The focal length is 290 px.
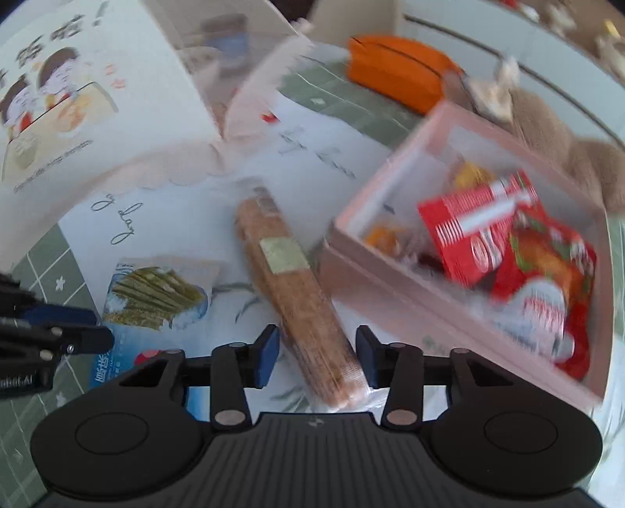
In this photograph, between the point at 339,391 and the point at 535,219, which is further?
the point at 535,219

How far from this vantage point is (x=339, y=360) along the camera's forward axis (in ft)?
0.40

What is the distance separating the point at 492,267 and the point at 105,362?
0.26 m

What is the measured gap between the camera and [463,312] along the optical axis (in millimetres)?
111

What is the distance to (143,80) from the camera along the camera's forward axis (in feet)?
0.62

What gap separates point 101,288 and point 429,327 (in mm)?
227

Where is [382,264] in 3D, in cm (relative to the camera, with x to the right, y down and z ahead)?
(3.0, 0.1, 12.5)

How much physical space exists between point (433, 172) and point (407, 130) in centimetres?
7.0

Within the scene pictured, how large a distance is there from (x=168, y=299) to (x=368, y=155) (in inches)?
8.26

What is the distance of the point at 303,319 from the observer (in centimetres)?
13.3

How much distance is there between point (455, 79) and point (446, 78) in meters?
0.01

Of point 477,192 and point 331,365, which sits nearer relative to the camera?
point 331,365

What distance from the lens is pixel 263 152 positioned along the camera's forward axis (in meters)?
0.26

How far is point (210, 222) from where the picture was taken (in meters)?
0.21

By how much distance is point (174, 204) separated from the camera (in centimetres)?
22.2

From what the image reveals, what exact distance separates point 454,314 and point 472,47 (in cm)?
108.8

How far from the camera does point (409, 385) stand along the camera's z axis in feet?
0.23

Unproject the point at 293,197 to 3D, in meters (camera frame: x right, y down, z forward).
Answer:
(-0.016, -0.052, 0.227)

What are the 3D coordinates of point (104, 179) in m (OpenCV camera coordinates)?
(-0.199, -0.079, 0.215)

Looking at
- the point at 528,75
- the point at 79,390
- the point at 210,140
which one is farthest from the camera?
the point at 528,75

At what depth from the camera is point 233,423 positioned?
0.06 metres

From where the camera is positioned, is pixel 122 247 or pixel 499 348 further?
pixel 122 247

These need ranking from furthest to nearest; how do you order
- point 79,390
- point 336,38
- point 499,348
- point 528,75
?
point 336,38
point 528,75
point 79,390
point 499,348
